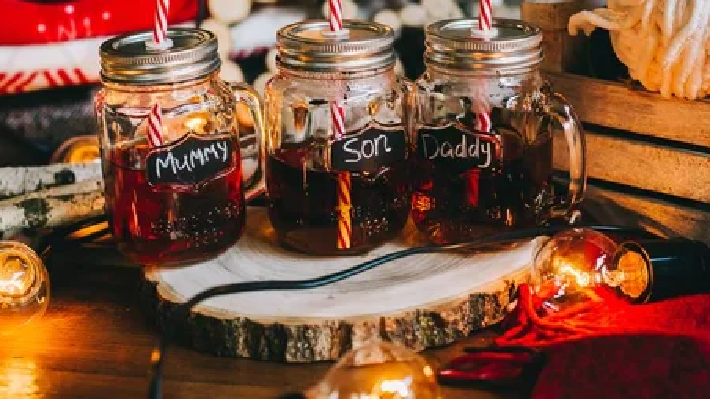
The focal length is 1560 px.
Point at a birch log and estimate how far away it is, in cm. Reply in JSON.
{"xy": [341, 305], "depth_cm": 88.8}
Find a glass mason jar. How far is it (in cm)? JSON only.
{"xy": [181, 157], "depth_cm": 91.1}
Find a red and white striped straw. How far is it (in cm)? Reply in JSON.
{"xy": [336, 107], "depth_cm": 92.2}
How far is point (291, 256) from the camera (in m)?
0.95
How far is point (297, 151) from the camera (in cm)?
94.2
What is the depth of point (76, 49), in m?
1.26
